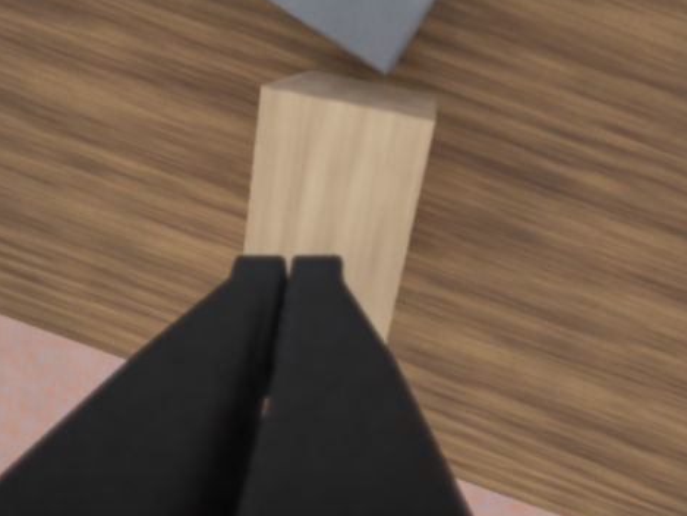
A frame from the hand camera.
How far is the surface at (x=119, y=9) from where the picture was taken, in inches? 5.6
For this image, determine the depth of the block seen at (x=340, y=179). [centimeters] 10.5
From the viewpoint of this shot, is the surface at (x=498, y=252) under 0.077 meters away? No.
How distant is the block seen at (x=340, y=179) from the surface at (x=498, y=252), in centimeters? 6.4
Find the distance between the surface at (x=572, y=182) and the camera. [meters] 0.139
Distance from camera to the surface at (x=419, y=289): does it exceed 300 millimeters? No.
